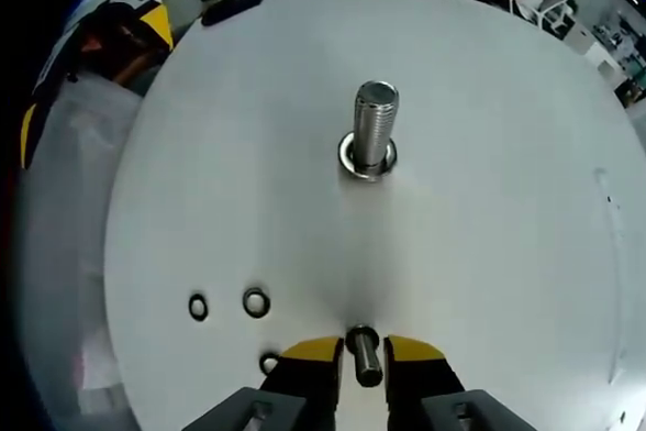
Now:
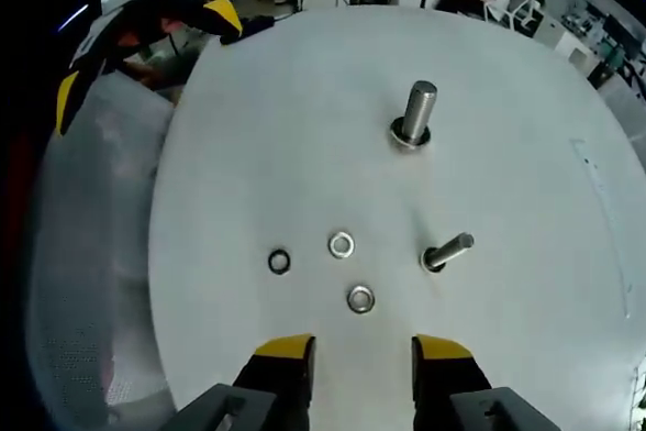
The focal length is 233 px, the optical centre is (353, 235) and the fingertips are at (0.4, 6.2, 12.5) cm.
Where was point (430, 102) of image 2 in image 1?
[387, 117]
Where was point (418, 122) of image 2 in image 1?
[372, 145]
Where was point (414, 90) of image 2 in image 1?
[359, 100]
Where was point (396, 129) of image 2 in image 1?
[348, 151]
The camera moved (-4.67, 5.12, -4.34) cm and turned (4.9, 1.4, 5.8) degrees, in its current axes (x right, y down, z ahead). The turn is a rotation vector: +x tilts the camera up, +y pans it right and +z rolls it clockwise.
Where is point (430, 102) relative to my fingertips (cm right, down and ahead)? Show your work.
Match in image 1: (387, 117)
Lens distortion: too large to triangulate
Estimated depth ≈ 14.1 cm
Right of the camera ≈ 5.4 cm
Down from the camera ≈ -9.5 cm
Offset = (right, down, depth) - fingertips = (5.4, -9.5, 14.1) - (0.4, 6.2, 12.5) = (5.0, -15.7, 1.6) cm
Between the fingers? no
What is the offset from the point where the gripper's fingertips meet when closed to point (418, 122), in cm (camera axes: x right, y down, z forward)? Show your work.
Match in image 1: (372, 145)
Lens distortion: too large to triangulate
Estimated depth ≈ 16.2 cm
Right of the camera ≈ 5.0 cm
Down from the camera ≈ -8.8 cm
Offset = (right, down, depth) - fingertips = (5.0, -8.8, 16.2) - (0.4, 6.2, 12.5) = (4.6, -15.0, 3.7) cm
Between the fingers? no
